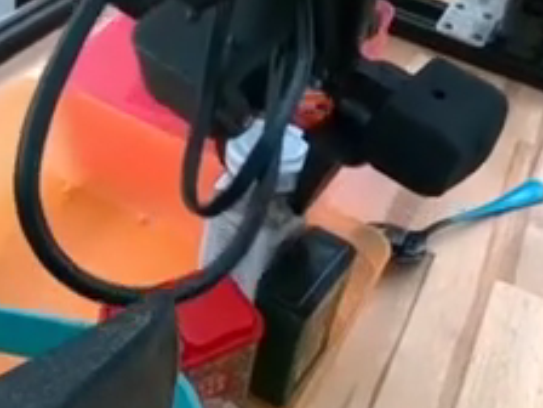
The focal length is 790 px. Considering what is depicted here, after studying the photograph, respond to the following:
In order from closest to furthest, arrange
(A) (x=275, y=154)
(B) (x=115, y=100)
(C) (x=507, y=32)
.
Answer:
(A) (x=275, y=154) < (B) (x=115, y=100) < (C) (x=507, y=32)

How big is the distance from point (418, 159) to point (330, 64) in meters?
0.055

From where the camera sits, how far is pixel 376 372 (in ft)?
1.486

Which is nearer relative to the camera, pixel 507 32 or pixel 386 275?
pixel 386 275

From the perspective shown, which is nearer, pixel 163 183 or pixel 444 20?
pixel 163 183

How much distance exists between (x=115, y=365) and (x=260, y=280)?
30.0cm

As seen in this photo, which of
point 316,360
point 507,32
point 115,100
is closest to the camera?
point 316,360

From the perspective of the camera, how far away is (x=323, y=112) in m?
0.341

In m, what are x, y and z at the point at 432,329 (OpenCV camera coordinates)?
(0.101, 0.078, 0.485)

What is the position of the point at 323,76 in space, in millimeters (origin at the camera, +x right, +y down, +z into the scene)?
(22, -53, 328)

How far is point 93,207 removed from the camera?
0.520 metres

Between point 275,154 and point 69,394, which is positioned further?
point 275,154

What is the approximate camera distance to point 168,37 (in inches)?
11.26

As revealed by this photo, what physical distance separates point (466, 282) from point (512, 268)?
4.2cm

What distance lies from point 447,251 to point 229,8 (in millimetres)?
318

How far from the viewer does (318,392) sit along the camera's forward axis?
0.439 metres

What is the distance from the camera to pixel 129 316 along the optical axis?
99 mm

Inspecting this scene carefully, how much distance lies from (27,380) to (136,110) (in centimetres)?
53.6

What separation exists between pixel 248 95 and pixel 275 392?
0.186 metres

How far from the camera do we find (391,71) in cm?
33.6

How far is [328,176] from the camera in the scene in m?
0.372

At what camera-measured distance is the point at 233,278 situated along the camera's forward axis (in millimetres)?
383

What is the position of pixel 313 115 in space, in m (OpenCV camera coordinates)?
(0.019, -0.038, 0.341)
